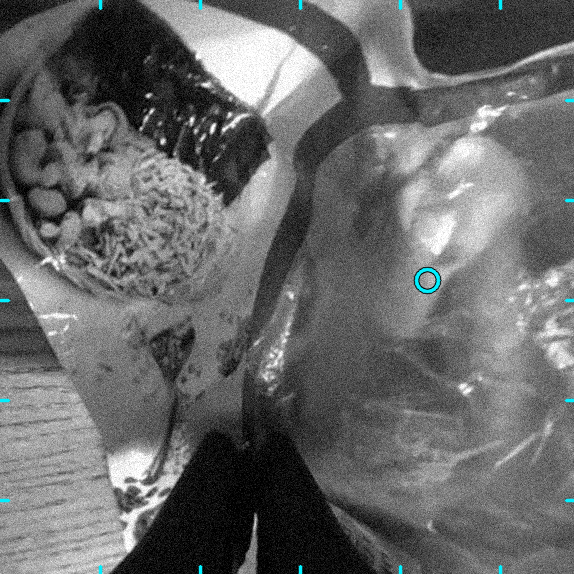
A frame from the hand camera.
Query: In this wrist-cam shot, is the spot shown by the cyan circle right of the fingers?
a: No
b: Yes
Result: b
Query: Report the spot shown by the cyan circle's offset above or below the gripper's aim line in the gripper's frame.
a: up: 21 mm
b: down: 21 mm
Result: a
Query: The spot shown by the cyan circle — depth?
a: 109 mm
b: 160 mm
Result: a
